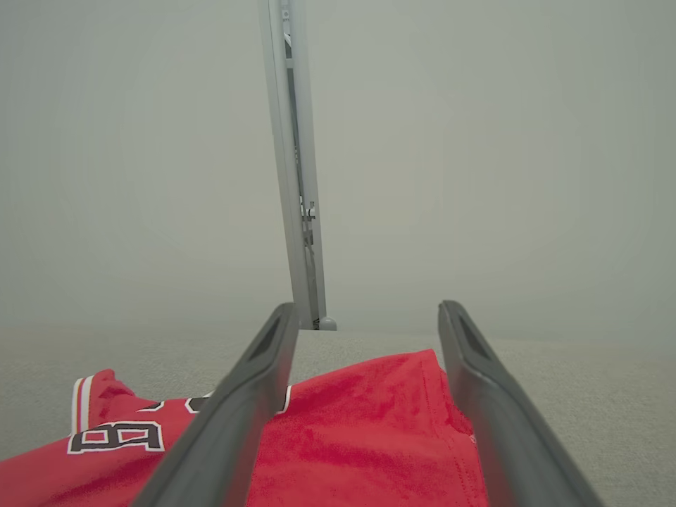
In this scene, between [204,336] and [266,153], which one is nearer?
[204,336]

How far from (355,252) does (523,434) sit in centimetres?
66.4

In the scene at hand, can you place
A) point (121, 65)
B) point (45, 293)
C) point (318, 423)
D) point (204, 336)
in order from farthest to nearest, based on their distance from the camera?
1. point (45, 293)
2. point (121, 65)
3. point (204, 336)
4. point (318, 423)

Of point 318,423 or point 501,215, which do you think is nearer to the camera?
point 318,423

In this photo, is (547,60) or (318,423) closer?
(318,423)

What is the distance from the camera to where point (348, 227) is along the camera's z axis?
71.0cm

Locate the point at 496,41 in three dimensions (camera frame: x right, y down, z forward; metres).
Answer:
(0.253, -0.339, 0.560)

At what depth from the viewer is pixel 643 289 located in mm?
601

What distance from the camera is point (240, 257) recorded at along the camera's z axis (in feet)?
2.517

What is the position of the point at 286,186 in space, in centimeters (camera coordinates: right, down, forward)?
(-10.0, -13.0, 70.7)

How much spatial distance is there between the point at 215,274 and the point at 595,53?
81.1 centimetres

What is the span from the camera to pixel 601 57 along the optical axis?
1.732ft

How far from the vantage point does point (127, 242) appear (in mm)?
814

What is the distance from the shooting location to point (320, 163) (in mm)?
686

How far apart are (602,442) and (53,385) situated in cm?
53.5

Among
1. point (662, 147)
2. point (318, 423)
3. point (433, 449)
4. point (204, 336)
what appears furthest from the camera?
point (662, 147)

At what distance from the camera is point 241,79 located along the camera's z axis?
0.661 m

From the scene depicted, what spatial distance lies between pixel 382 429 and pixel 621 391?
0.858ft

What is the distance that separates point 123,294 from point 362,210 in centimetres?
61.4

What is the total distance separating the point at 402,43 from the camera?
0.594 m

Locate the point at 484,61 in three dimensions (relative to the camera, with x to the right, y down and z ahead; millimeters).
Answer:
(238, -314, 572)

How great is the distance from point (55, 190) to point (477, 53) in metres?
0.903

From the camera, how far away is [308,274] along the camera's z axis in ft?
2.521
